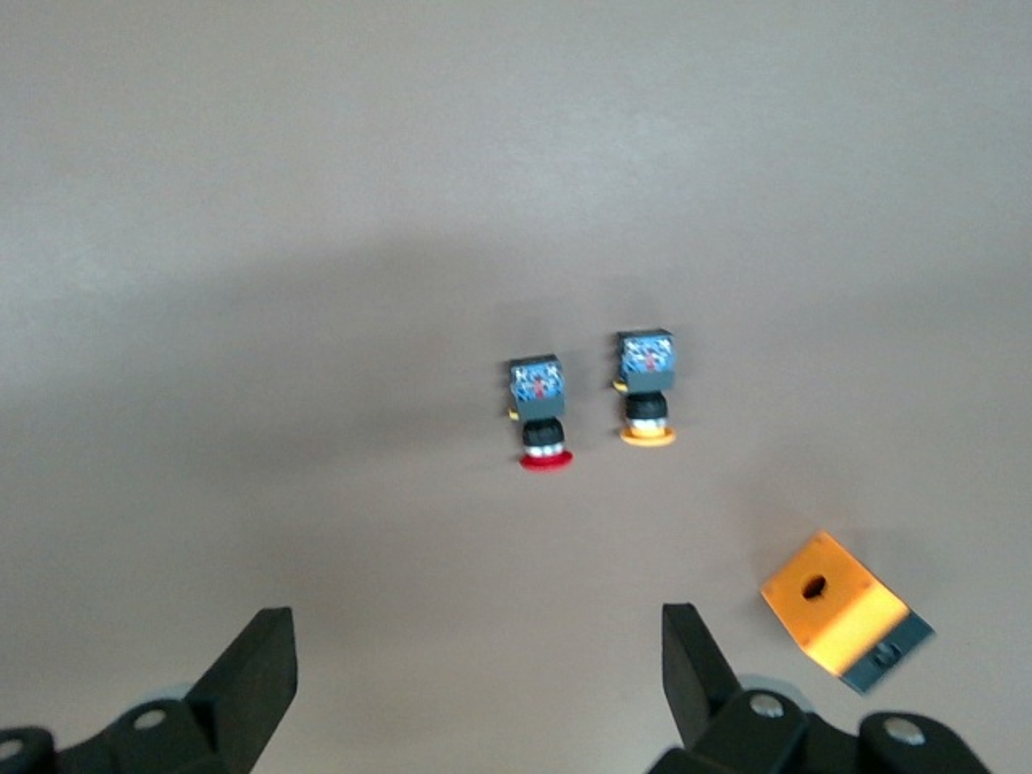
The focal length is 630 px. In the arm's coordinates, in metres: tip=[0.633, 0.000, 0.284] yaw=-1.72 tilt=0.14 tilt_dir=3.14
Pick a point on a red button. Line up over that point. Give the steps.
Red button: at (542, 418)
Where the gripper would land: (491, 370)
Gap right in the image ≈ 0.035 m
Gap up in the image ≈ -0.031 m
Image right, in the arm's axes = (cos(yaw), sin(yaw)) = (cos(-1.72), sin(-1.72)) = (-0.149, -0.989)
Image up, in the arm's axes = (-sin(yaw), cos(yaw)) = (0.989, -0.149)
Move = gap right × image right + gap up × image up = 0.035 × (-0.149, -0.989) + (-0.031) × (0.989, -0.149) = (-0.036, -0.030) m
Goal = tip + move = (0.633, 0.000) + (-0.036, -0.030) = (0.597, -0.030) m
Distance to move = √((-0.036)² + (-0.030)²) = 0.047 m
Lined up already (within 0.02 m)? 0.047 ≥ 0.02, so no
